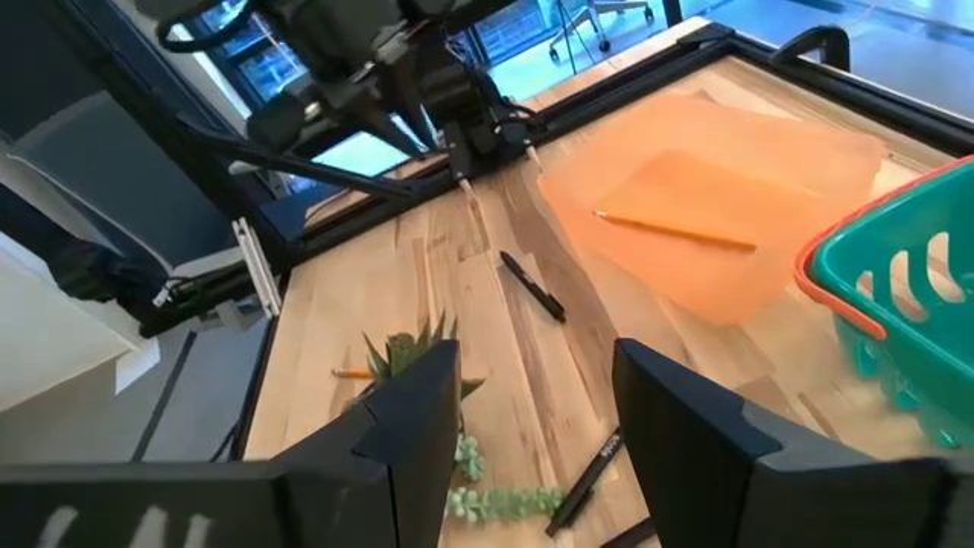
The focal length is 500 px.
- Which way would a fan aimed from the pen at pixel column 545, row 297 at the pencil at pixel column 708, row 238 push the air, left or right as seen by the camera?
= right
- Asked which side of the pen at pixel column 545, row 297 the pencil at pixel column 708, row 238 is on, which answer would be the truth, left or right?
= right
